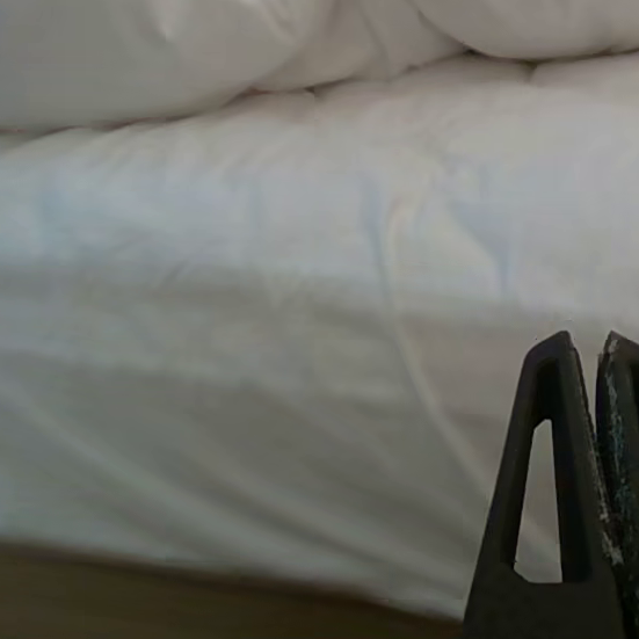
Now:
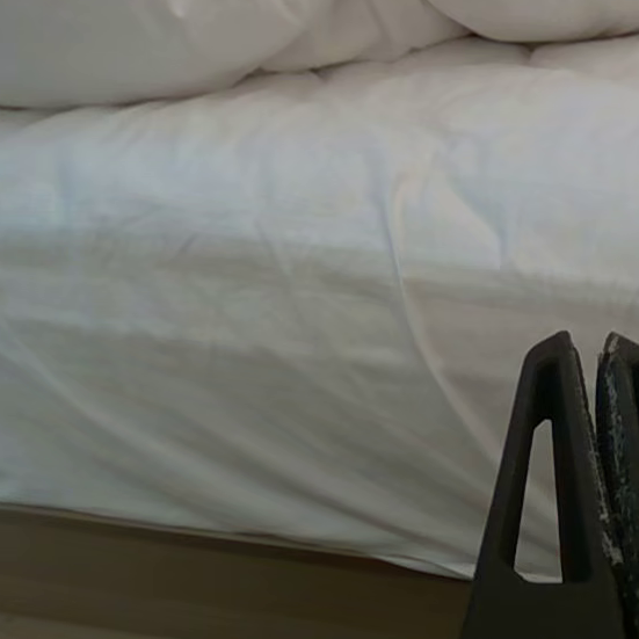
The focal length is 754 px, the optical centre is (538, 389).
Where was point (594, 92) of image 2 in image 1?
[597, 112]
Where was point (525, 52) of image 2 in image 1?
[527, 70]
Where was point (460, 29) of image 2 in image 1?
[459, 46]
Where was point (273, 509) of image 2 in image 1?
[263, 546]
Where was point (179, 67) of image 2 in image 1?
[168, 88]
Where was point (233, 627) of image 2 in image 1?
out of view
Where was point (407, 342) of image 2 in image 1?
[402, 378]
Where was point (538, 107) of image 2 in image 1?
[539, 128]
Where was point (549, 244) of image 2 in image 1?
[550, 275]
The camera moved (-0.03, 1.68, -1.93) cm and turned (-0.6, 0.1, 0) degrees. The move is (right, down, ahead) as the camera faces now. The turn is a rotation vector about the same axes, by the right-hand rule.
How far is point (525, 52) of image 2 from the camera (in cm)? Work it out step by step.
In image 1: (527, 70)
Lens distortion: small
With the camera's turn undone = (527, 70) rotated by (0.6, -0.1, 0) degrees = (526, 61)
Shift in y = 61 - 52 = 9 px, too small to triangulate
Depth ≈ 68.3 cm
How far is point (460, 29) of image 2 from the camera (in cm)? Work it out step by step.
In image 1: (459, 46)
Lens distortion: small
With the camera's turn undone = (459, 46) rotated by (0.6, -0.1, 0) degrees = (457, 36)
Shift in y = 36 - 29 = 7 px, too small to triangulate
Depth ≈ 68.1 cm
